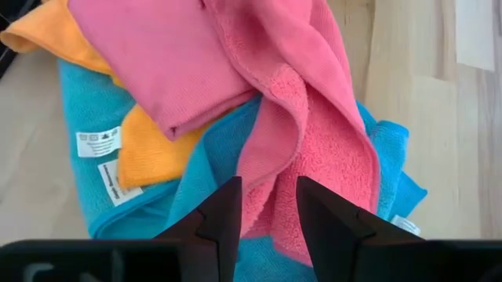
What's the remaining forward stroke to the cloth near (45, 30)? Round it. 13 cm
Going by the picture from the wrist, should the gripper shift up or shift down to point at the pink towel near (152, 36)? up
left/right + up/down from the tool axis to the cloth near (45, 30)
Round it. left: 18 cm, up: 7 cm
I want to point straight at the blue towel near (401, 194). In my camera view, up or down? down
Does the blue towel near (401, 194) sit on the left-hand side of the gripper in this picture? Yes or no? no
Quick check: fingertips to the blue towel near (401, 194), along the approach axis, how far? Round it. 9 cm
